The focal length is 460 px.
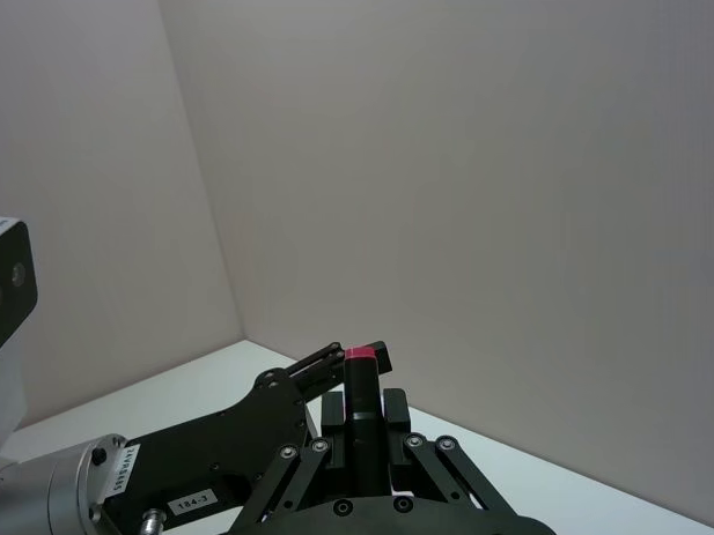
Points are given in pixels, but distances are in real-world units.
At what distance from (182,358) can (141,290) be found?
0.145 m

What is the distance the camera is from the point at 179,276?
781 millimetres

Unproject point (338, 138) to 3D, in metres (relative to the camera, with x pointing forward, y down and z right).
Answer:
(0.505, -0.144, -0.021)

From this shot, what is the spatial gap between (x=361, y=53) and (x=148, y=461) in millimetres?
389

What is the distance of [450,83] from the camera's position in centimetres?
37.8

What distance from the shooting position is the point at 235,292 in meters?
0.860

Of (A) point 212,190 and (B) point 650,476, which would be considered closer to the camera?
(B) point 650,476

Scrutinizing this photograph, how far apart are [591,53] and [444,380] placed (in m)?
0.336

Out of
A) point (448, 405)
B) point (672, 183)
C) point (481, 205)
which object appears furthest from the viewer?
point (448, 405)

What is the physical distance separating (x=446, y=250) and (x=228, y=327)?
539 mm

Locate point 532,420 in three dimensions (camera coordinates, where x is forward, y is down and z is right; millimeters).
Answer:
(418, 141, 162)

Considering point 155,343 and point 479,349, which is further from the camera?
point 155,343

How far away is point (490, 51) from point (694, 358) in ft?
0.846

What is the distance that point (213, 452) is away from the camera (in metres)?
0.210

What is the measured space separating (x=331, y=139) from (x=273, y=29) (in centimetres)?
15.0

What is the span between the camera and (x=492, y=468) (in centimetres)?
42.2

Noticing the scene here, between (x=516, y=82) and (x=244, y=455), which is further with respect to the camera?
(x=516, y=82)

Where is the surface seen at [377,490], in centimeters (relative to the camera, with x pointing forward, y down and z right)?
(13.4, 6.6, 0.6)

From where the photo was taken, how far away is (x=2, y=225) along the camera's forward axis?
0.163 metres

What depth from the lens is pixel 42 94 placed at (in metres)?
0.624

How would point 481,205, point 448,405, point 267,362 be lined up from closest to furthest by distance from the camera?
1. point 481,205
2. point 448,405
3. point 267,362

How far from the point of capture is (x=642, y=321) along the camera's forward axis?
317 millimetres

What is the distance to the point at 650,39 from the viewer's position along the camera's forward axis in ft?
0.869
